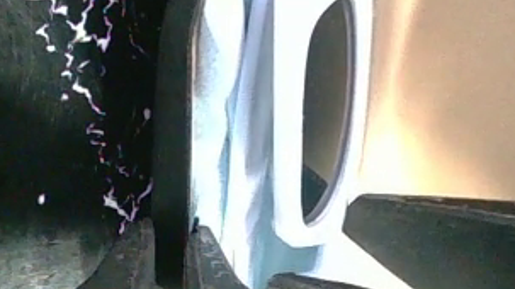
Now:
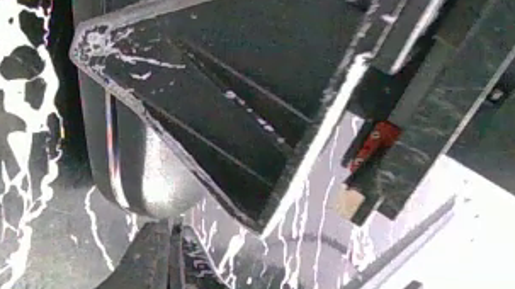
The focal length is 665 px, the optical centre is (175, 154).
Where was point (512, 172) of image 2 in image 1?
moved
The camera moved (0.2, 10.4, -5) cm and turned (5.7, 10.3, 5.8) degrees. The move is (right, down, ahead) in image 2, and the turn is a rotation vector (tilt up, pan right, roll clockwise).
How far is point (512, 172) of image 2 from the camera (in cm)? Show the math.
Same point in image 1: it moved, so can't triangulate
Depth by eye ≈ 15.6 cm
